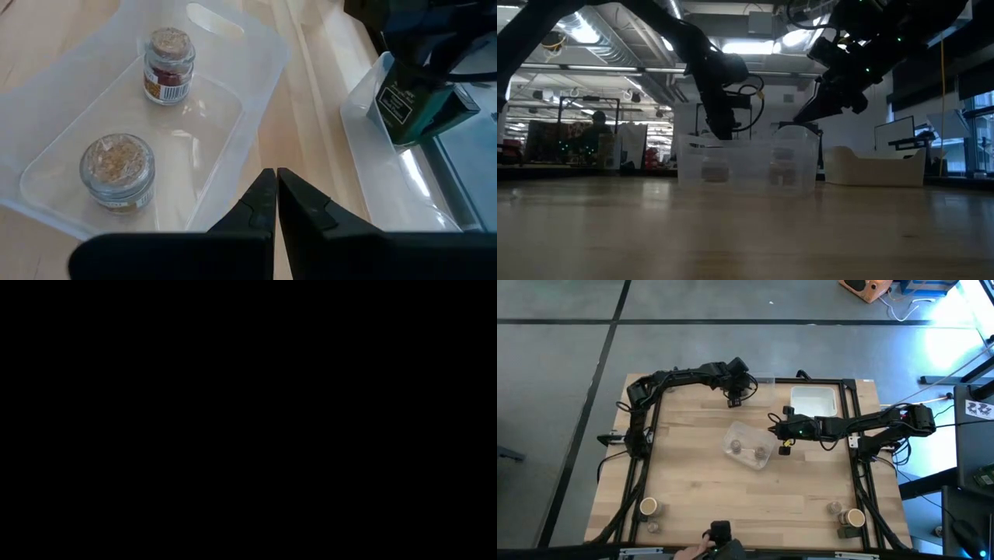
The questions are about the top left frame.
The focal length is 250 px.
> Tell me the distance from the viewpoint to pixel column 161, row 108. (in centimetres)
24 cm
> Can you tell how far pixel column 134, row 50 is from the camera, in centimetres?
26 cm
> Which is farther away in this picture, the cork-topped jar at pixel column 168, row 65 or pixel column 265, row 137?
Pixel column 265, row 137
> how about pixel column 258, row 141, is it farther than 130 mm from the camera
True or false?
True
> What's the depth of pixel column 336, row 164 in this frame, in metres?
0.28 m
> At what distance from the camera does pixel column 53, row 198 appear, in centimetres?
17 cm
